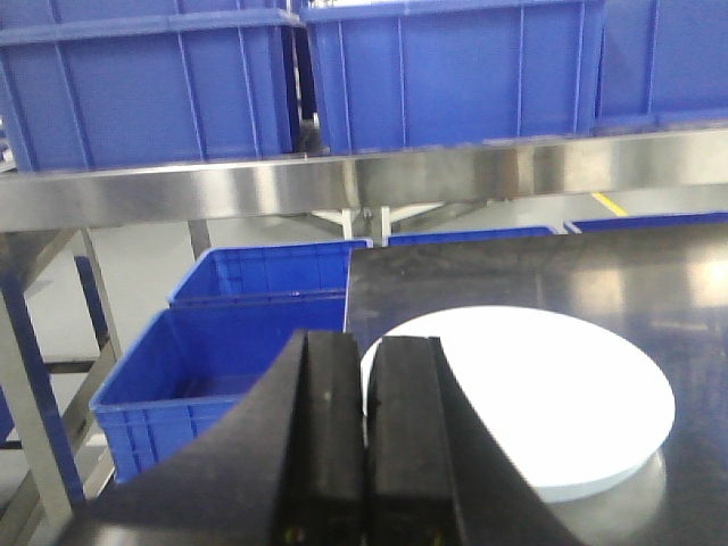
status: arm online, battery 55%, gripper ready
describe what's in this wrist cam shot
Dark gripper fingers reach in from the bottom toward a round white dish on a shiny metal surface, with blue bins below and on a metal shelf behind.
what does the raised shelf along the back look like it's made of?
It looks like shiny metal, probably stainless steel.
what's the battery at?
55%
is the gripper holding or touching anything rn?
nothing held that I can see; the fingers overlap the white dish's edge, contact unclear
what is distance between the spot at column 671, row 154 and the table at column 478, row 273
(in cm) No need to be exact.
25
